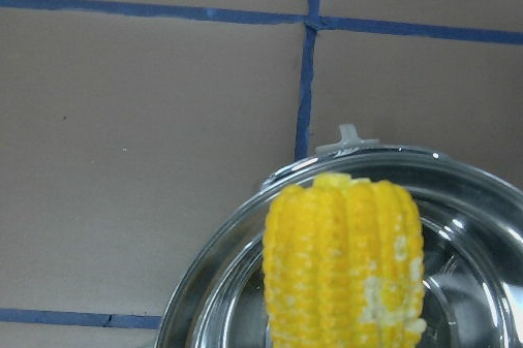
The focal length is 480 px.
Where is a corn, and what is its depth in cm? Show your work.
Pixel: (343, 238)
Edges: (270, 327), (424, 323)
Size in pixels = √((424 - 270)² + (327 - 323)²) = 154 px
True size ≈ 4.9 cm
Distance = focal length × true size / size in pixels = 480 × 4.9 / 154 = 15.3 cm
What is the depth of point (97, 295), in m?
0.36
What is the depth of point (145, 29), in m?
0.36
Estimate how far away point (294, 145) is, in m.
0.37
